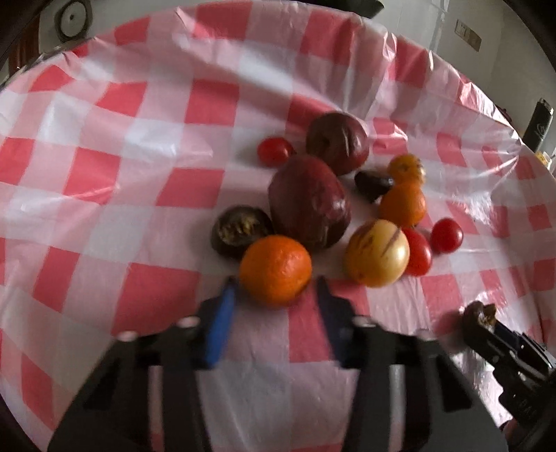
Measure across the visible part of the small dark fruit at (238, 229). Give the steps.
Physical size ~ 4.0 cm
Edges: (214, 249), (263, 211)
Size in the image = sqrt((263 - 214)**2 + (249 - 211)**2) = 62 px
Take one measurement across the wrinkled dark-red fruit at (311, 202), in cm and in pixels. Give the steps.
Physical size ~ 5.7 cm
Edges: (271, 180), (348, 224)
Size in the image = sqrt((348 - 271)**2 + (224 - 180)**2) = 89 px
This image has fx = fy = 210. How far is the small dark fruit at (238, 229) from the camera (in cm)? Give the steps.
Depth = focal length * physical size / size in the image = 210 * 4.0 / 62 = 13.5 cm
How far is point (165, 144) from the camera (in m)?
0.185
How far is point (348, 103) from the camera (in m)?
0.207
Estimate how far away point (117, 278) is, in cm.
11.8
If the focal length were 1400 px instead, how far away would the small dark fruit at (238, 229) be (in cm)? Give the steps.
Depth = focal length * physical size / size in the image = 1400 * 4.0 / 62 = 90.3 cm
